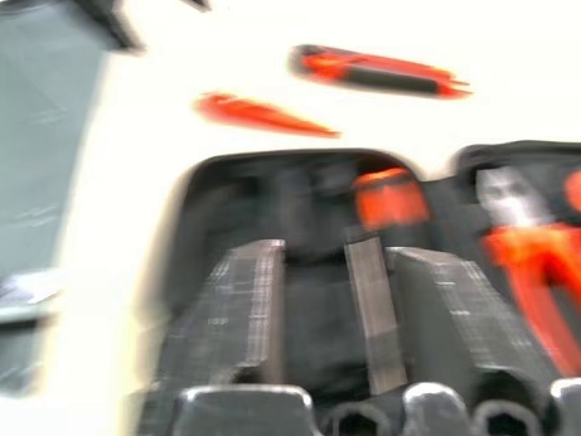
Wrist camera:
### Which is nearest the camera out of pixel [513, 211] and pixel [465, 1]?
pixel [513, 211]

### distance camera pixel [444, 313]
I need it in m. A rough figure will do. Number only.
0.08

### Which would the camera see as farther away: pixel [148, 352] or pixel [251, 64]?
pixel [251, 64]

